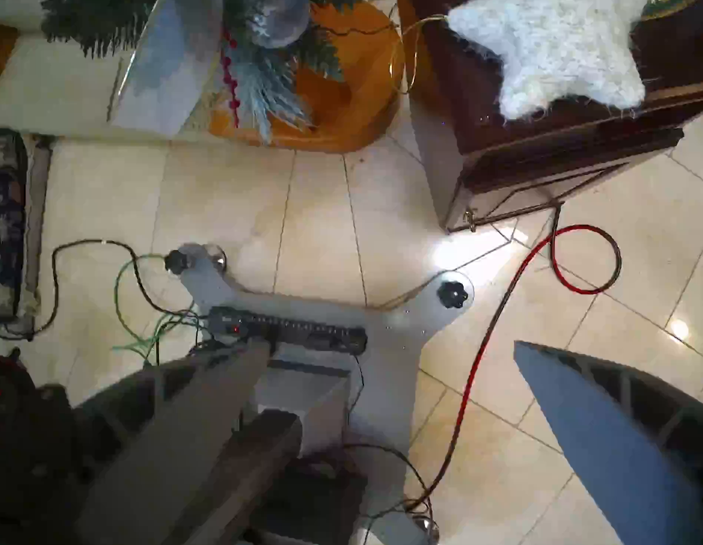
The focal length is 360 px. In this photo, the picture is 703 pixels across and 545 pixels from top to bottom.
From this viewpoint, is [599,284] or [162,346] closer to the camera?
[599,284]

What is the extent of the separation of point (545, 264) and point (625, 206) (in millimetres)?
254

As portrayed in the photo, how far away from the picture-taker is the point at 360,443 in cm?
84.2

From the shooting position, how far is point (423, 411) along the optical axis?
0.909 m

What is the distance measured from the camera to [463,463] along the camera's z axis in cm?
88.9

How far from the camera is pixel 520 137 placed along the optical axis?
0.218 m

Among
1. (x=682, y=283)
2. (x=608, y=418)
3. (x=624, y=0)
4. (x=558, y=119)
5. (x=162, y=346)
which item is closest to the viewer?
(x=608, y=418)

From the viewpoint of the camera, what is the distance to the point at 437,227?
0.896 metres

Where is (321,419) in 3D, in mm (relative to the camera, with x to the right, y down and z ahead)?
(-66, 314, 778)

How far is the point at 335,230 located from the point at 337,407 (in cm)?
43.4

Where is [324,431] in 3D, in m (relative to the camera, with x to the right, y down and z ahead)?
(-0.061, 0.343, 0.784)

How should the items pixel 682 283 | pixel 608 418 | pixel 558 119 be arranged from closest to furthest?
pixel 608 418
pixel 558 119
pixel 682 283

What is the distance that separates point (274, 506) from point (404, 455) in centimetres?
30.8

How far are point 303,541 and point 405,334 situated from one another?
450 mm

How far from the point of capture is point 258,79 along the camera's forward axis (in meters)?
0.394

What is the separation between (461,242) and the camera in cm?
88.2

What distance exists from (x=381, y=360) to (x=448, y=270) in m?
0.258

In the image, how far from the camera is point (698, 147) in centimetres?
73.6

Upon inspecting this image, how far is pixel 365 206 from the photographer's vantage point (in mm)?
936

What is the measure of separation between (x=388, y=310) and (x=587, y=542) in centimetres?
85.6

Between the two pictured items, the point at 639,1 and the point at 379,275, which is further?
the point at 379,275

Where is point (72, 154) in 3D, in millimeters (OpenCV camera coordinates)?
(-973, -393, 1158)
